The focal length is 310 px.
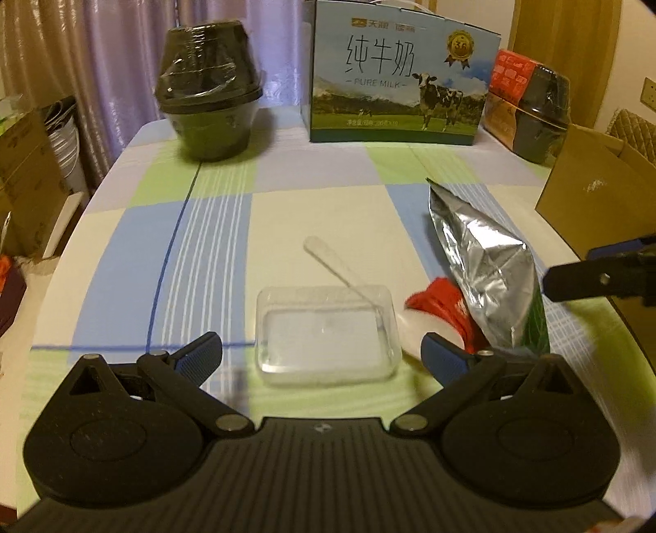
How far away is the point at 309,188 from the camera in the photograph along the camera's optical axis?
12.62 inches

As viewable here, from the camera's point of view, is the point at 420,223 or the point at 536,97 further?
the point at 536,97

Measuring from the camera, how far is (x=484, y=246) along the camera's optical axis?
21.4 centimetres

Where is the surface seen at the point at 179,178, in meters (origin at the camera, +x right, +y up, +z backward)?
(-0.171, 0.098, -0.328)

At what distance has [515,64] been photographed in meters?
0.37

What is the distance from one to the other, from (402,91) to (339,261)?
0.883ft

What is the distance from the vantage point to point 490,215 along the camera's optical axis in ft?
1.02

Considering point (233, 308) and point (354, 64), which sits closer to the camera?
point (233, 308)

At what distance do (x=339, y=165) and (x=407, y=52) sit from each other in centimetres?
17.9

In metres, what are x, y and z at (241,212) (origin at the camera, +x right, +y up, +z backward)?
(-0.079, 0.046, -0.287)

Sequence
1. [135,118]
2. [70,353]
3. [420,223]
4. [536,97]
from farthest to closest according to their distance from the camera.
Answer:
1. [135,118]
2. [536,97]
3. [420,223]
4. [70,353]

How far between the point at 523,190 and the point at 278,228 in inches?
13.46

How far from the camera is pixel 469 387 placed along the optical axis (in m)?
0.07

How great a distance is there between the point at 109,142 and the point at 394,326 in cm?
148.5

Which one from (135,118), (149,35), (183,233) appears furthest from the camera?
(135,118)

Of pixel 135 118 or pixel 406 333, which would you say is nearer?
pixel 406 333

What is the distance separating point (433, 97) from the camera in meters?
0.37

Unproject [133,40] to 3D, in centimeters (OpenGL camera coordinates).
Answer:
(-77.3, 89.8, -82.1)

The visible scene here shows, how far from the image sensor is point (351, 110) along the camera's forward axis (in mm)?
370

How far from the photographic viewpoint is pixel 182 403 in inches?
2.58

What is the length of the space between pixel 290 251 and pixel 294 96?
1191mm

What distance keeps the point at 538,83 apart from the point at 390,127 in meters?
0.28

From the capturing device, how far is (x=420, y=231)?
0.928 ft
